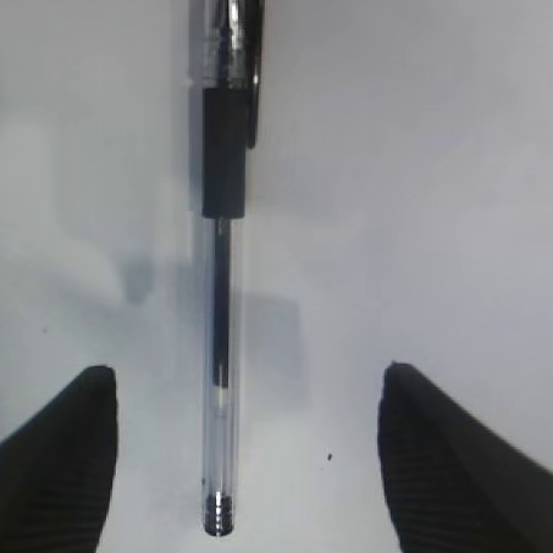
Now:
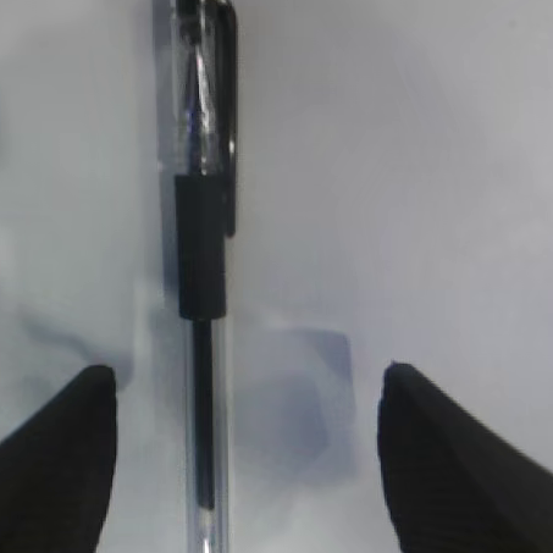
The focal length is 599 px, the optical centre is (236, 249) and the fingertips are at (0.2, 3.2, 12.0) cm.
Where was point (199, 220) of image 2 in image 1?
[224, 131]
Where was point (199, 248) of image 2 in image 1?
[223, 158]
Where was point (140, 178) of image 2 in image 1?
[171, 92]
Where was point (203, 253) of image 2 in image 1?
[226, 163]
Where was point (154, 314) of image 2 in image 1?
[179, 210]
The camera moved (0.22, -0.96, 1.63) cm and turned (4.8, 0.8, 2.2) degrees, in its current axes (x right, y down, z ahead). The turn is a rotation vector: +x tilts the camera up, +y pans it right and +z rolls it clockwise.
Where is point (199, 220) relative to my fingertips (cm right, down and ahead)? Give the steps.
In image 1: (224, 131)
Lens distortion: small
With the camera's turn undone = (224, 131) rotated by (-4.8, -0.8, -2.2) degrees = (212, 183)
Shift in y = 183 - 220 = -37 px
Pixels from centre = 183 - 249 = -66 px
Depth = (focal length × move down - pixels from centre × move ahead) / shift = (599 × (-0.96) - (-66) × 1.63) / (-37) = (-575.04 - (-107.58)) / (-37) = -467.46 / (-37) = 12.6 cm
Right of the camera = (x - centre x) × depth / focal length = (199 - 236) × 12.6 / 599 = -0.8 cm
Down from the camera = (y - centre y) × depth / focal length = (220 - 249) × 12.6 / 599 = -0.6 cm
Offset = (right, down, depth) - fingertips = (-0.8, -0.6, 12.6) - (0.2, 3.2, 12.0) = (-1.0, -3.8, 0.6) cm
Between the fingers? no
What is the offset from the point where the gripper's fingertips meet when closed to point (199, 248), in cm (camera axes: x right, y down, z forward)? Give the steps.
In image 1: (223, 158)
Lens distortion: small
With the camera's turn undone = (223, 158) rotated by (-4.8, -0.8, -2.2) degrees = (212, 209)
Shift in y = 209 - 248 = -39 px
Pixels from centre = 209 - 249 = -40 px
Depth = (focal length × move down - pixels from centre × move ahead) / shift = (599 × (-0.96) - (-40) × 1.63) / (-39) = (-575.04 - (-65.2)) / (-39) = -509.84 / (-39) = 13.1 cm
Right of the camera = (x - centre x) × depth / focal length = (199 - 236) × 13.1 / 599 = -0.8 cm
Down from the camera = (y - centre y) × depth / focal length = (248 - 249) × 13.1 / 599 = 0.0 cm
Offset = (right, down, depth) - fingertips = (-0.8, 0.0, 13.1) - (0.2, 3.2, 12.0) = (-1.0, -3.2, 1.1) cm
Between the fingers? no
